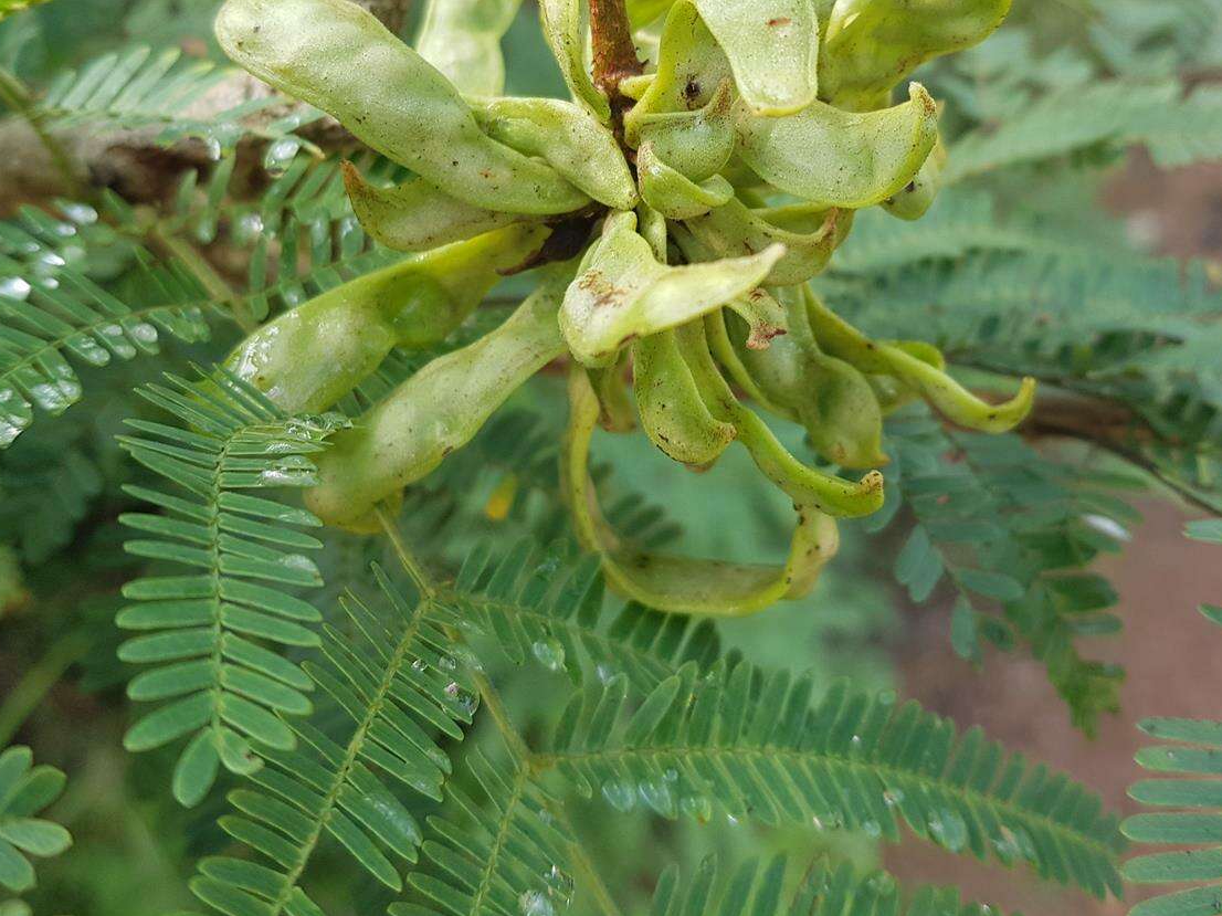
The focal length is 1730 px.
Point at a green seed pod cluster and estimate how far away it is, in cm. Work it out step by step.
Location: (635, 208)
Edges: (246, 378), (1003, 17)
Span in the image = sqrt((1003 - 246)**2 + (378 - 17)**2) = 839 px
True span ~ 8.8 cm
Distance from the camera = focal length * true span / span in the image = 1730 * 8.8 / 839 = 18.1 cm
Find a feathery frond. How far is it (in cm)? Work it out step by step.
Location: (830, 768)
Edges: (565, 715), (1116, 827)
Span in the image = sqrt((1116 - 565)**2 + (827 - 715)**2) = 562 px
True span ~ 6.5 cm
Distance from the camera = focal length * true span / span in the image = 1730 * 6.5 / 562 = 20.0 cm
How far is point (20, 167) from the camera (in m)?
0.232
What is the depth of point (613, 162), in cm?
17.8
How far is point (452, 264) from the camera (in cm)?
19.4
